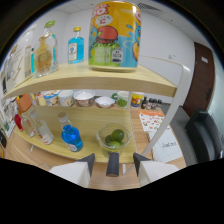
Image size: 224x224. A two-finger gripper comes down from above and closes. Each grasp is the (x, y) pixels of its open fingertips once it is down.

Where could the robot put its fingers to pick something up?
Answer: [[55, 135], [75, 118]]

